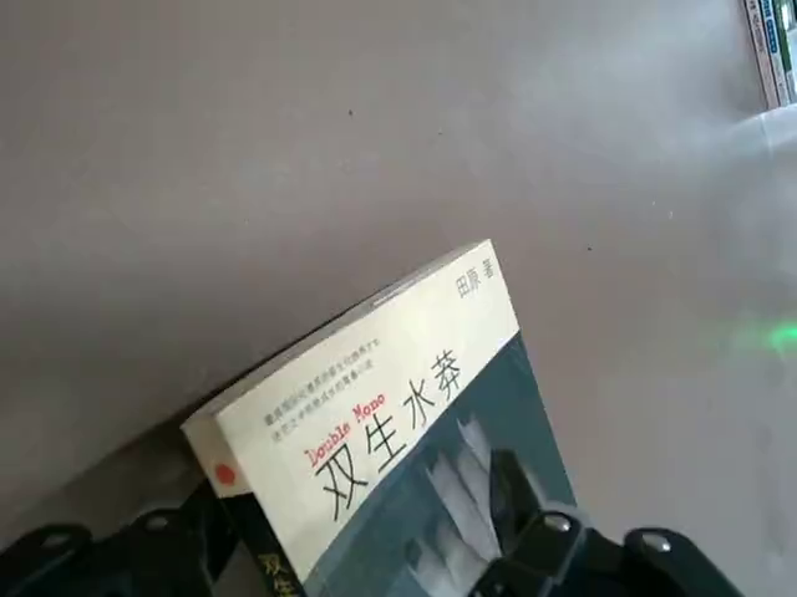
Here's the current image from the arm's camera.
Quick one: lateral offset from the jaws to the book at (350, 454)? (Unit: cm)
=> That's 0.7 centimeters left.
